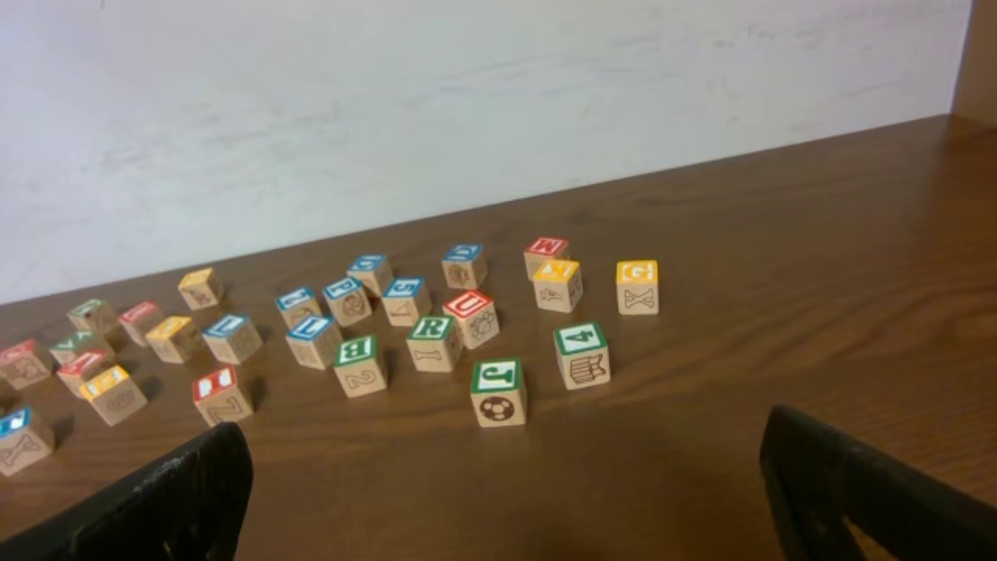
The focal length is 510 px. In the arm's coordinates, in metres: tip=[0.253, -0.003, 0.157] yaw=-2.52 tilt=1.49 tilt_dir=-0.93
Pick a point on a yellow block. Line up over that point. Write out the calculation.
Yellow block: pixel (634, 271)
Going straight down, the gripper lands: below the image
Gap right in the image ≈ 0.084 m
Gap up in the image ≈ 0.273 m
Image right, in the arm's axes = (cos(yaw), sin(yaw)) = (cos(-2.52), sin(-2.52)) = (-0.813, -0.582)
Image up, in the arm's axes = (-sin(yaw), cos(yaw)) = (0.582, -0.813)
Move = gap right × image right + gap up × image up = 0.084 × (-0.813, -0.582) + 0.273 × (0.582, -0.813) = (0.091, -0.271) m
New position = tip + move = (0.253, -0.003) + (0.091, -0.271) = (0.344, -0.274) m
Distance to move = √(0.091² + (-0.271)²) = 0.286 m
Already lined up (within 0.02 m)? 0.286 ≥ 0.02, so no
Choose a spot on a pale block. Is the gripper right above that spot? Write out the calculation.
Pale block: pixel (433, 343)
Going straight down, the gripper lands: below the image
Gap right in the image ≈ -0.070 m
Gap up in the image ≈ 0.227 m
Image right, in the arm's axes = (cos(yaw), sin(yaw)) = (cos(-2.52), sin(-2.52)) = (-0.813, -0.582)
Image up, in the arm's axes = (-sin(yaw), cos(yaw)) = (0.582, -0.813)
Move = gap right × image right + gap up × image up = -0.070 × (-0.813, -0.582) + 0.227 × (0.582, -0.813) = (0.189, -0.144) m
New position = tip + move = (0.253, -0.003) + (0.189, -0.144) = (0.442, -0.147) m
Distance to move = √(0.189² + (-0.144)²) = 0.238 m
Lined up (within 0.02 m)? 0.238 ≥ 0.02, so no
